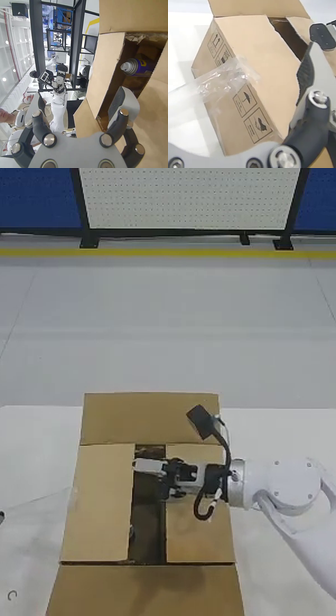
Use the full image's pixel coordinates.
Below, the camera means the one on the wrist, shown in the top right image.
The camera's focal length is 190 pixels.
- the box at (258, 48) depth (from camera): 320 mm
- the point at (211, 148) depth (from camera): 365 mm
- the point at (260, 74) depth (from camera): 289 mm
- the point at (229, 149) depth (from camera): 352 mm
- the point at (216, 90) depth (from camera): 324 mm
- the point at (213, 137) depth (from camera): 377 mm
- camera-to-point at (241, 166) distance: 68 mm
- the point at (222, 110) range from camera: 342 mm
